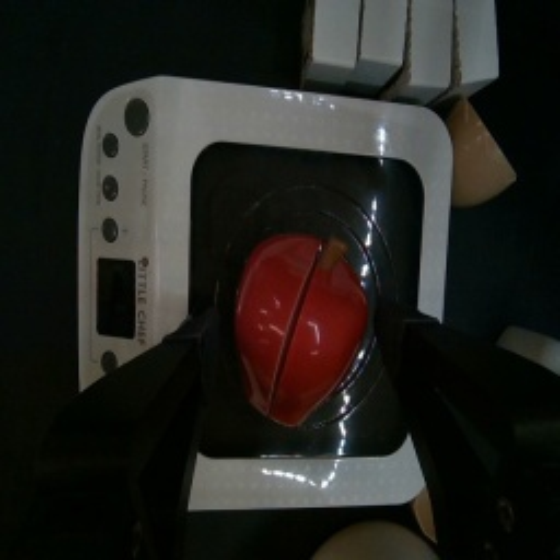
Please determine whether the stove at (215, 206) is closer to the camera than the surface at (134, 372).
No
